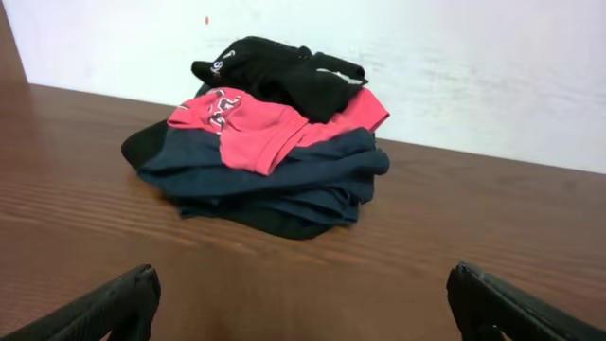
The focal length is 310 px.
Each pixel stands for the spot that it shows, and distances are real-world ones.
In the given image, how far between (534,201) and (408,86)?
0.944 feet

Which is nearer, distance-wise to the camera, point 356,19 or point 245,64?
point 245,64

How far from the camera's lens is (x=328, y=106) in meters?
0.358

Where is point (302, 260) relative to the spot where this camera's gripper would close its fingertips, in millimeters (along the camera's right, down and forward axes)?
(-2, 61, 227)

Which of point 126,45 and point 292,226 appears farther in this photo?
point 126,45

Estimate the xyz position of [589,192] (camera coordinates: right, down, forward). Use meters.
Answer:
(0.523, 0.040, 0.561)

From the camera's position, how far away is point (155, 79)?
0.586 m

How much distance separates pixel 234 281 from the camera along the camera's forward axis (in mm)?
288

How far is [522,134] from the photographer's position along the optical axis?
24.28 inches

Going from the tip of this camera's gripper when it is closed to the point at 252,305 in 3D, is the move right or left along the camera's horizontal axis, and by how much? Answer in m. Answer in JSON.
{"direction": "left", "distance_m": 0.046}

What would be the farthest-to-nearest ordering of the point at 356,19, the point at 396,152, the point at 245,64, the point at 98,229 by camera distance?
the point at 396,152 > the point at 356,19 > the point at 245,64 > the point at 98,229

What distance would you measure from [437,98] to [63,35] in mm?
699

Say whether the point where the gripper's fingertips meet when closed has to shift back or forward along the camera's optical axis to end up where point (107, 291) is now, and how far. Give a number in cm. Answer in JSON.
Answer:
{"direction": "back", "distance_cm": 2.3}

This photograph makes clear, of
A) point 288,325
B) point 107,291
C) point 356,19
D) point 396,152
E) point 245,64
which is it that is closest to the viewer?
point 107,291

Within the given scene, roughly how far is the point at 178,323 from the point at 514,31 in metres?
0.646

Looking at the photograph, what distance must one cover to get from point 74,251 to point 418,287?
340 mm

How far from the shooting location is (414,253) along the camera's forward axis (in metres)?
0.357

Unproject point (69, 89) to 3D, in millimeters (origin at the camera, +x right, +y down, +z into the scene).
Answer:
(-463, -160, 597)

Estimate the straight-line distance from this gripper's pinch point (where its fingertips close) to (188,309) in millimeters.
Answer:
208

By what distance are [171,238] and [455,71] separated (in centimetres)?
53.9

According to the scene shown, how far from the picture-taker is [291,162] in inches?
12.60

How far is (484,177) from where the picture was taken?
547 mm

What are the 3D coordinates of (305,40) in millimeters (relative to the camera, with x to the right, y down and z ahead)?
(0, -230, 540)

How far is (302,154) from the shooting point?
1.052ft

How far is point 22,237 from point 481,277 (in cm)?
38.5

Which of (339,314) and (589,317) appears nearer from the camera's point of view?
(339,314)

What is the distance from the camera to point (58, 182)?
0.368m
